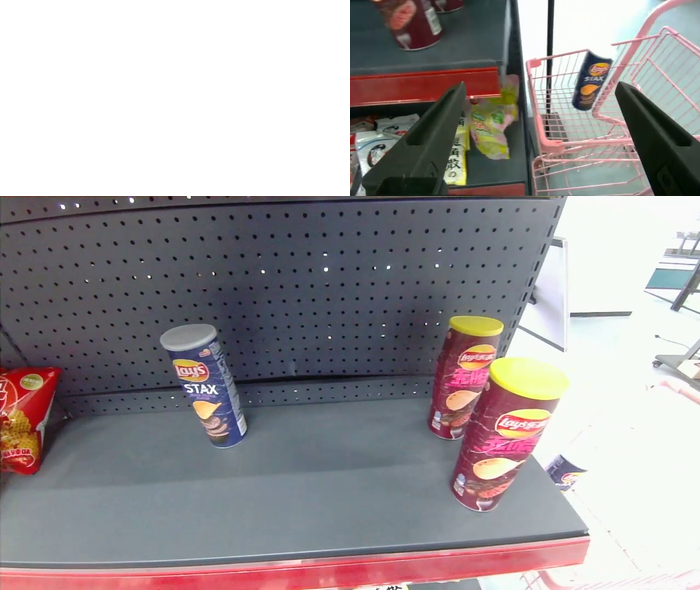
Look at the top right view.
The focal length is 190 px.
How much farther than the blue can at (591, 80) is the point at (682, 17) from the camera?
A. 165 centimeters B. 282 centimeters C. 480 centimeters
A.
farther from camera: the point at (636, 169) than the point at (424, 9)?
A. Yes B. No
A.
Nearer to camera: the point at (494, 191), or the point at (584, 179)?
A. the point at (494, 191) B. the point at (584, 179)
A.
The point at (653, 160) vs the point at (476, 175), which is nearer the lens?
A. the point at (476, 175) B. the point at (653, 160)
B.
